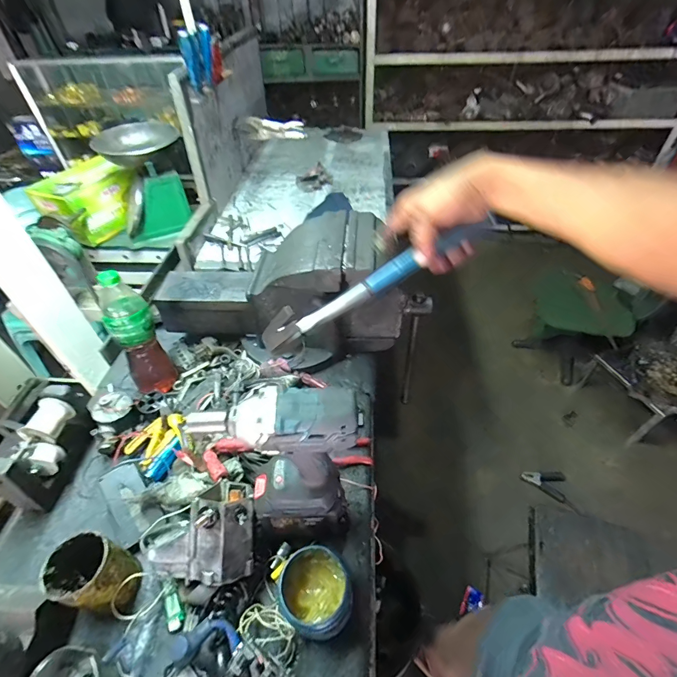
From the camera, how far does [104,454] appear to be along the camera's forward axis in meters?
0.654

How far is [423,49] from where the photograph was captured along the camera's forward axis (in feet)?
7.520

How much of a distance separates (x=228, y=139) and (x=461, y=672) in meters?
1.541

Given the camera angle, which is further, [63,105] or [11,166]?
[11,166]

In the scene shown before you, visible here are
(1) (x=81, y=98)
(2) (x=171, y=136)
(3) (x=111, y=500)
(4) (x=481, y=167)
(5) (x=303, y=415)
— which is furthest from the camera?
(1) (x=81, y=98)

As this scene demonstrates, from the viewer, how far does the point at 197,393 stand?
0.754 meters

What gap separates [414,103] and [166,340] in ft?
7.891

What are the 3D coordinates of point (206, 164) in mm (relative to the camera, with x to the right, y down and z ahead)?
(-413, -544, 1157)

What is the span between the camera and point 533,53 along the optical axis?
2.141m

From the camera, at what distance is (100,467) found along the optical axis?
2.166 ft

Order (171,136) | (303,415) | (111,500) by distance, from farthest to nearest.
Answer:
1. (171,136)
2. (111,500)
3. (303,415)

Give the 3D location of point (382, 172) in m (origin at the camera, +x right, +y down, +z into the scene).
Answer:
(0.182, -0.683, 1.522)

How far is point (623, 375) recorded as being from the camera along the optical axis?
1587 mm

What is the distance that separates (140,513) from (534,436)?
1691 mm

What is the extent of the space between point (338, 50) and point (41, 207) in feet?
6.199

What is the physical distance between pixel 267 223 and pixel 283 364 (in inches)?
25.96

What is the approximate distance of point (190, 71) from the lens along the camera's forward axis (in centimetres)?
94.4

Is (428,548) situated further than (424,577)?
Yes

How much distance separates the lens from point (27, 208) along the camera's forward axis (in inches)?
59.56

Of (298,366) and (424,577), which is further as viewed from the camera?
(424,577)

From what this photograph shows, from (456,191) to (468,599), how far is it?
1.357 m

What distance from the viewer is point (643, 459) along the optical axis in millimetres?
1563

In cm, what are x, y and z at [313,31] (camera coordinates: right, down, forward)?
(-15.6, -191.2, 230.7)
